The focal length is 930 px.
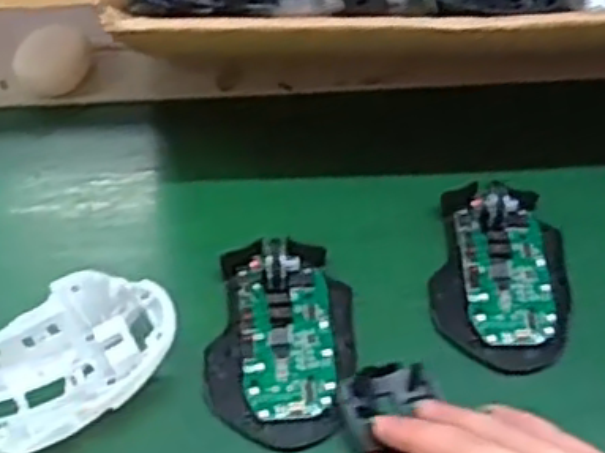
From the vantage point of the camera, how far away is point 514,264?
50.1 cm

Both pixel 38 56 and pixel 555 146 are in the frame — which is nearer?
pixel 38 56

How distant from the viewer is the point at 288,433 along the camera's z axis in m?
0.443

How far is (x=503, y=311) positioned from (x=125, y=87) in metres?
0.290

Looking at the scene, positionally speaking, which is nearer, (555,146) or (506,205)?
(506,205)

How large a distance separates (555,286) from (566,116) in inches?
13.79

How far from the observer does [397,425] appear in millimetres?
426

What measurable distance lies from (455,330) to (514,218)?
0.249 feet

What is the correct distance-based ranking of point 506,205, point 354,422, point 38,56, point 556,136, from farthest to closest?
point 556,136
point 38,56
point 506,205
point 354,422

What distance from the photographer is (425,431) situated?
41.6 cm

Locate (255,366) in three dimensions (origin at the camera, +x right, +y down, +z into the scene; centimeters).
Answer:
(-2.3, 7.0, 46.1)

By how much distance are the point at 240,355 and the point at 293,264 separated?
0.183 feet

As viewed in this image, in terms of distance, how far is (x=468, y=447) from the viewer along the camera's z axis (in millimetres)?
398

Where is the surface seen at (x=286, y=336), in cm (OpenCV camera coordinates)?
(-0.8, 5.6, 47.2)

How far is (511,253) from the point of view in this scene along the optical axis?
0.505 metres

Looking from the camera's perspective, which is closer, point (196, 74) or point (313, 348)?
point (313, 348)

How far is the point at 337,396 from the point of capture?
447mm

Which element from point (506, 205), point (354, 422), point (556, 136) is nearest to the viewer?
point (354, 422)

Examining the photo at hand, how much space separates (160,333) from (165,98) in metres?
0.225

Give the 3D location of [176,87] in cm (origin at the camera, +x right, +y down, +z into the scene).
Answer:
(-8.2, -9.1, 61.5)

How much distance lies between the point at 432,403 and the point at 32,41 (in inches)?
13.36

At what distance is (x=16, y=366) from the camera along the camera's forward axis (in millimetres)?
459

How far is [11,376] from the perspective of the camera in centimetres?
45.9
